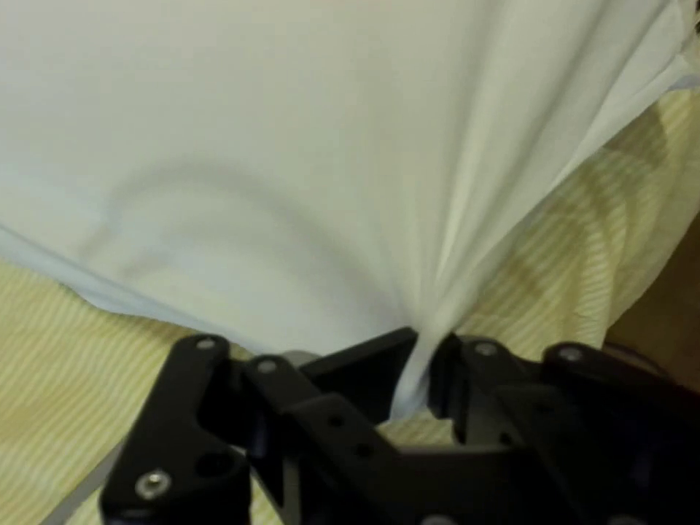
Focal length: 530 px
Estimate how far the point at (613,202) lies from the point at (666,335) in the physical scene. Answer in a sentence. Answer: The 3D distance between the point at (666,335) and the point at (613,202) comes to 86.7 cm.
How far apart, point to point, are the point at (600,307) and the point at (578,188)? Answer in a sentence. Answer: The distance separating the point at (600,307) and the point at (578,188) is roughly 8.5 cm.
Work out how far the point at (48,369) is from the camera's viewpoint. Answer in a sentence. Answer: In this image, the depth of the point at (48,369) is roughly 36.6 cm.
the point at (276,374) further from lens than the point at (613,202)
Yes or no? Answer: no
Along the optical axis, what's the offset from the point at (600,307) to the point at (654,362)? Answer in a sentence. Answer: The point at (654,362) sits deeper in the scene than the point at (600,307), by 70.2 cm.
